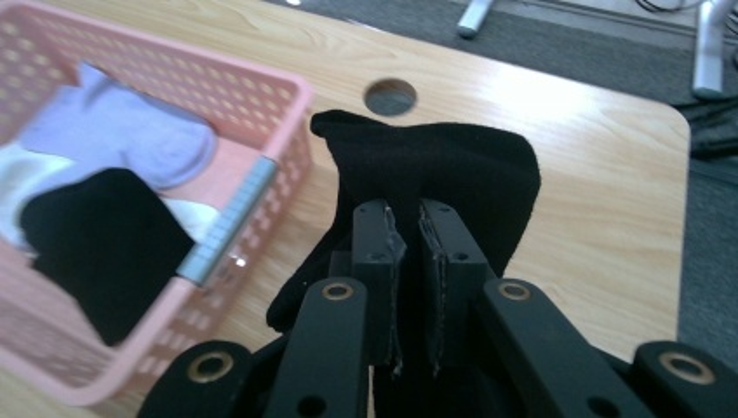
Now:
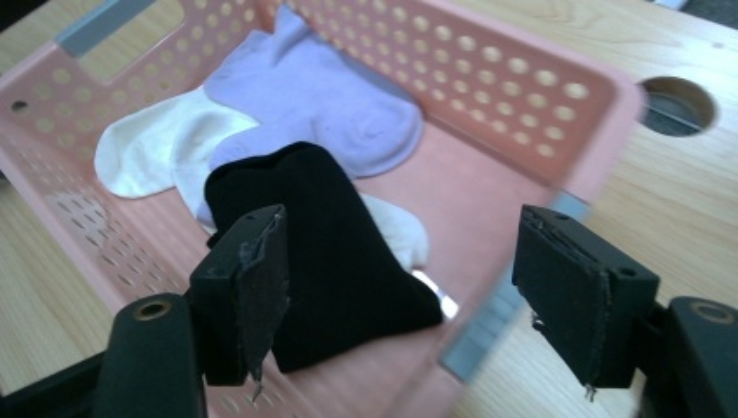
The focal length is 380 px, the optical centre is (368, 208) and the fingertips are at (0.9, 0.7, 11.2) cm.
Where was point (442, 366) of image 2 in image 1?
[179, 276]
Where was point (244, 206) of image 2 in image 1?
[58, 224]
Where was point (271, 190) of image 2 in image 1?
[79, 208]
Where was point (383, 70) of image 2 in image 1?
[178, 103]
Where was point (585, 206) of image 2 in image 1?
[271, 162]
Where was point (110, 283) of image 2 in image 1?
out of view
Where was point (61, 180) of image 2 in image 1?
out of view
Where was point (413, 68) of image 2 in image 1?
[194, 97]
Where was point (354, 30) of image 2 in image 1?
[143, 75]
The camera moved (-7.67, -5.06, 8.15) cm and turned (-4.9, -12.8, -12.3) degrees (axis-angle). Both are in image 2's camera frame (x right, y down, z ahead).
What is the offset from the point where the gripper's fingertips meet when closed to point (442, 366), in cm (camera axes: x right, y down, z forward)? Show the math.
Match in image 1: (179, 276)
Lens distortion: small
Corrected for the turn = (179, 276) rotated by (4.9, 12.8, 12.3) degrees = (271, 209)
Parallax in x = 271 − 442 = -171 px
Pixels from centre = 271 − 368 = -97 px
Depth = (focal length × move right − pixels from centre × move ahead) / parallax = (380 × (-7.67) − (-97) × 8.15) / (-171) = (-2914.6 − (-790.55)) / (-171) = -2124.05 / (-171) = 12.4 cm
Right of the camera = (x − centre x) × depth / focal length = (442 − 368) × 12.4 / 380 = 2.4 cm
Down from the camera = (y − centre y) × depth / focal length = (366 − 208) × 12.4 / 380 = 5.2 cm
From the fingertips = (right, down, depth) − fingertips = (2.4, 5.2, 12.4) − (0.9, 0.7, 11.2) = (1.5, 4.5, 1.2) cm
Between the fingers? no
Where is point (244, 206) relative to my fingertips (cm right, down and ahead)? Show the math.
Match in image 1: (58, 224)
Lens distortion: small
Corrected for the turn = (58, 224) rotated by (4.9, 12.8, 12.3) degrees = (184, 142)
Parallax in y = 142 − 206 = -64 px
Pixels from centre = 142 − 208 = -66 px
Depth = (focal length × move down − pixels from centre × move ahead) / parallax = (380 × (-5.06) − (-66) × 8.15) / (-64) = (-1922.8 − (-537.9)) / (-64) = -1384.9 / (-64) = 21.6 cm
Right of the camera = (x − centre x) × depth / focal length = (244 − 368) × 21.6 / 380 = -7.0 cm
Down from the camera = (y − centre y) × depth / focal length = (206 − 208) × 21.6 / 380 = -0.1 cm
From the fingertips = (right, down, depth) − fingertips = (-7.0, -0.1, 21.6) − (0.9, 0.7, 11.2) = (-7.9, -0.8, 10.4) cm
Between the fingers? no
